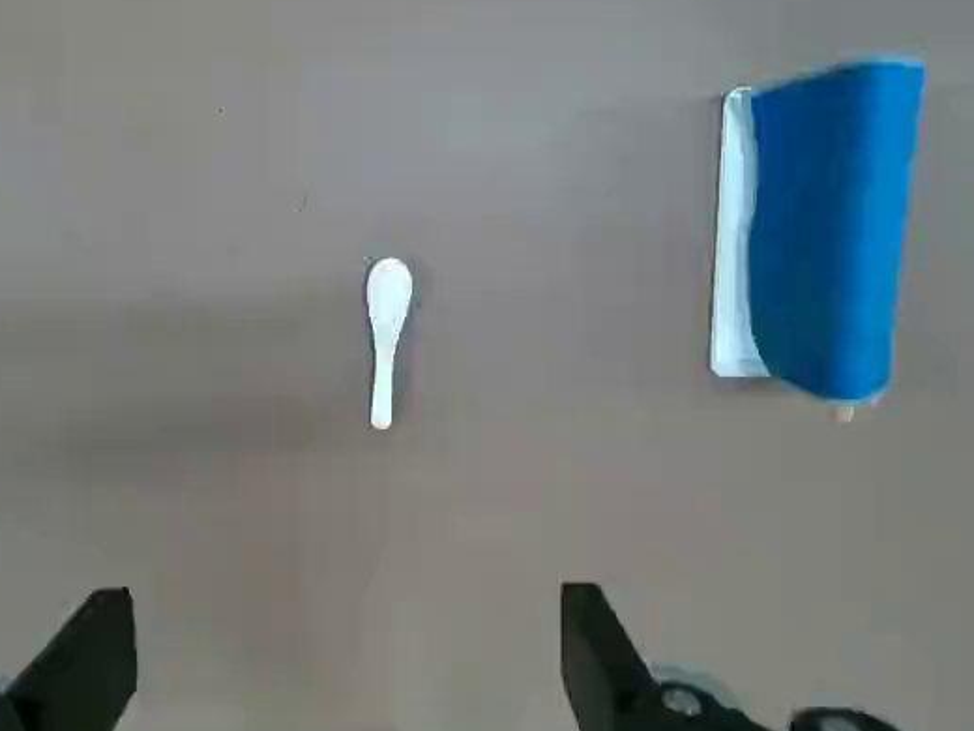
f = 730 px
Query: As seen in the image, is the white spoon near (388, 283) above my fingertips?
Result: Yes.
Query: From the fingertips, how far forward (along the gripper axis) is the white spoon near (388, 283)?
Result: Around 44.5 cm to go.
